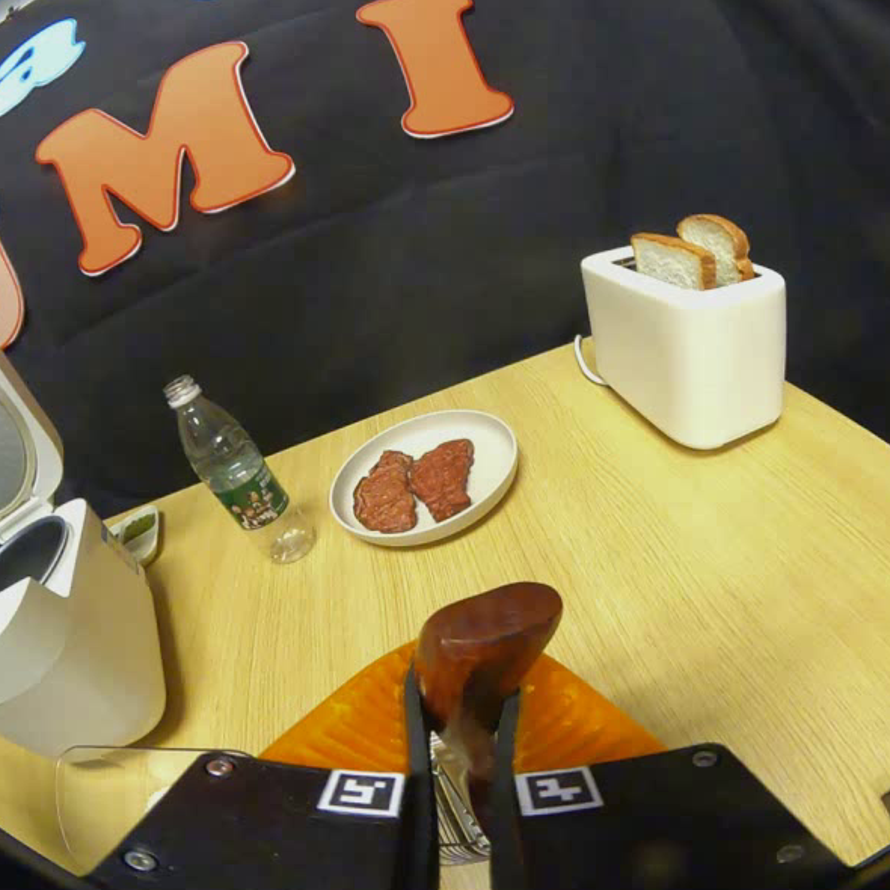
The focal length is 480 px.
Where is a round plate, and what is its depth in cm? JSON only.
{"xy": [433, 427], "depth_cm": 56.3}
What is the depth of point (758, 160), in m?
0.57
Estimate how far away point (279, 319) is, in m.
0.64
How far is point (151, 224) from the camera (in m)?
0.52
